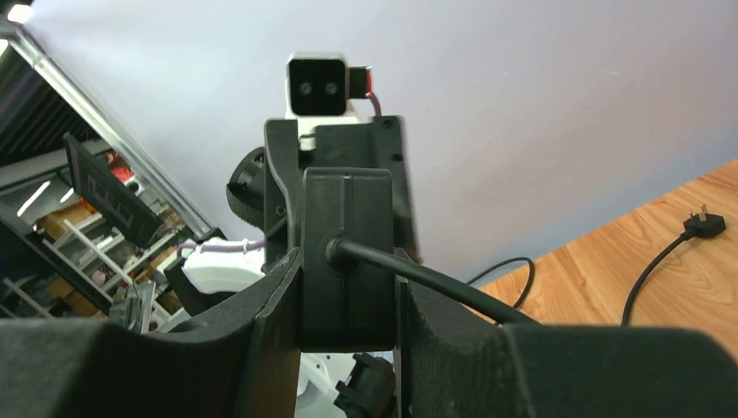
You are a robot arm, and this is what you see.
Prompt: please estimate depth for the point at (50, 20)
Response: 67.8 centimetres

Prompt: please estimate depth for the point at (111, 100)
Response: 73.4 centimetres

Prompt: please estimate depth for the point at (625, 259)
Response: 57.2 centimetres

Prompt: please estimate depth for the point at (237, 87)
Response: 69.3 centimetres

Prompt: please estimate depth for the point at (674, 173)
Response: 65.2 centimetres

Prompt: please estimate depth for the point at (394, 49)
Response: 64.3 centimetres

